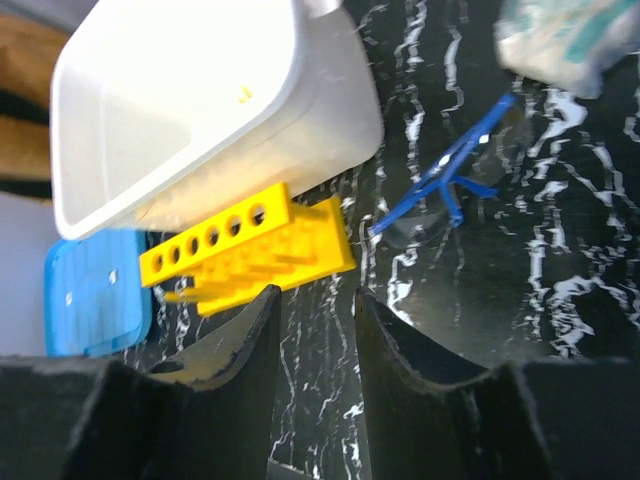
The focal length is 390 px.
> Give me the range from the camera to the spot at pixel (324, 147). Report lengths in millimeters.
Approx. 347 mm
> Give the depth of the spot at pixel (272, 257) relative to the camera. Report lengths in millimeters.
Approx. 360 mm
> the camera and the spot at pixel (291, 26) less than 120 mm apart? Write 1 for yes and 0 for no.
0
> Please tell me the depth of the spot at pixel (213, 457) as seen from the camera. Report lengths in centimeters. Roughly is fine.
Approx. 6 cm
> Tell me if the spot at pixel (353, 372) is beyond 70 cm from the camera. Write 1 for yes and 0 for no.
0
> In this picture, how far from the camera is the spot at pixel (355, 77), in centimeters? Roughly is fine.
Approx. 37 cm
